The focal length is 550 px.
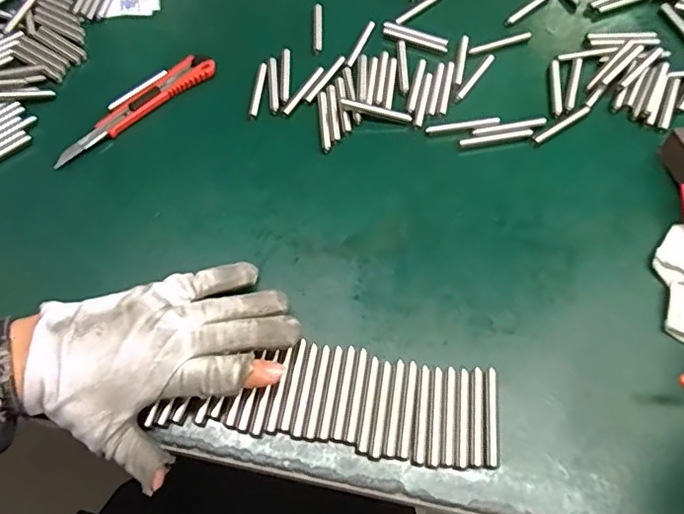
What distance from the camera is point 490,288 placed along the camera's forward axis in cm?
38.9

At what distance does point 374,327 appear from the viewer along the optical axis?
37.1 cm

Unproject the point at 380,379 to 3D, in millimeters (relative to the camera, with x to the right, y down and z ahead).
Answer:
(23, 76, 349)

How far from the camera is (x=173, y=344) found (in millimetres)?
323

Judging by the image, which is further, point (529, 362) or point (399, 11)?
point (399, 11)

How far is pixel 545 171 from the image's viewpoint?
0.436 metres

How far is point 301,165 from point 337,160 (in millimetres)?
28

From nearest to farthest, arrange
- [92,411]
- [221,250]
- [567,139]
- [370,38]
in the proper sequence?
[92,411]
[221,250]
[567,139]
[370,38]

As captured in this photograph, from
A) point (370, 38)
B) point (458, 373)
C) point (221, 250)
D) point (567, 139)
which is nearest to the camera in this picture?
point (458, 373)

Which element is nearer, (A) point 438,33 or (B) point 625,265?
(B) point 625,265

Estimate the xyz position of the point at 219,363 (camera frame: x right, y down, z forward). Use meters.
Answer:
(-0.072, 0.062, 0.322)

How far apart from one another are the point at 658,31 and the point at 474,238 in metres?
0.287

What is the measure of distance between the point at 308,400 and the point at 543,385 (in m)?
0.149

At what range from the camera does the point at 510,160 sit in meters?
0.440

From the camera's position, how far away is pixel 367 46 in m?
0.495

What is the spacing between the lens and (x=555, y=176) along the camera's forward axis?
0.435m

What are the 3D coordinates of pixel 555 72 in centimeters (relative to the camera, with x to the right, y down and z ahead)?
(17.8, -15.5, 48.2)

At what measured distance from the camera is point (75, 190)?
0.442m

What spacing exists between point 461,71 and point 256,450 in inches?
13.68

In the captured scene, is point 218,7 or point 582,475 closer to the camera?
point 582,475

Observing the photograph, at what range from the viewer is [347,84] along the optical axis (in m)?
0.468

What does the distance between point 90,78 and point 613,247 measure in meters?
0.445

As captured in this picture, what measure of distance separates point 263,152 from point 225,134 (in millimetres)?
36
